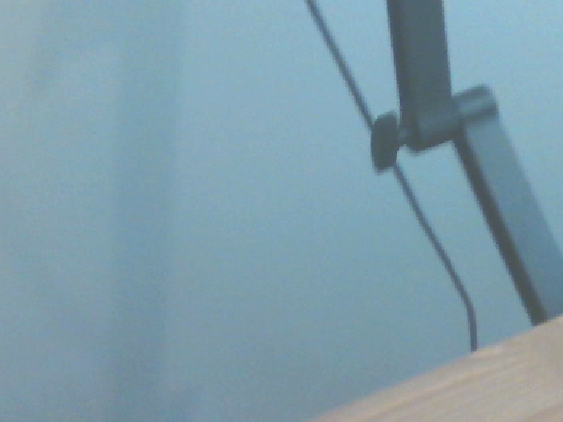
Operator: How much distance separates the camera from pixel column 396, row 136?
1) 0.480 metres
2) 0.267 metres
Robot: 1
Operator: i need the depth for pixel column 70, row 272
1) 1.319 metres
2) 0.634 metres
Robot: 2
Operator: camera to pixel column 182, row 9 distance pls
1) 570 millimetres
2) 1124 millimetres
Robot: 1
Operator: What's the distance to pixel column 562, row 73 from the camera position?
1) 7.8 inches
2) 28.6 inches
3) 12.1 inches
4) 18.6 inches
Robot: 2
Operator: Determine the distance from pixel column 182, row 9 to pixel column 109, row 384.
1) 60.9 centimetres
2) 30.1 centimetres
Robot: 2
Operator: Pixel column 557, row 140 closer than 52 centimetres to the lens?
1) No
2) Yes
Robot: 1
